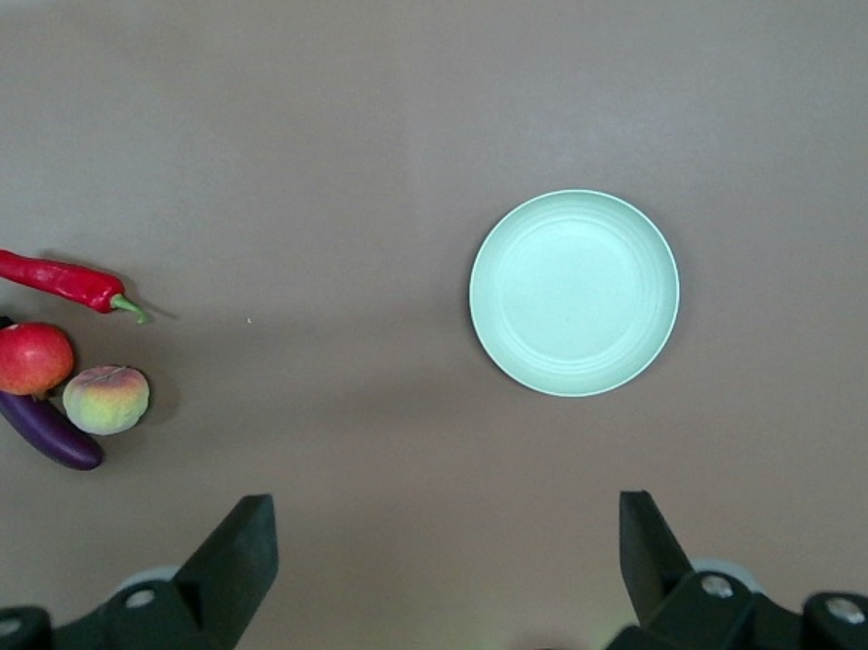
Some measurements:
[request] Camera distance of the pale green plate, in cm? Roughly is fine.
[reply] 64
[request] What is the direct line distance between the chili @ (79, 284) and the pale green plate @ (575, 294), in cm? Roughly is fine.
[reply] 54
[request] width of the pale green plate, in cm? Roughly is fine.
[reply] 22
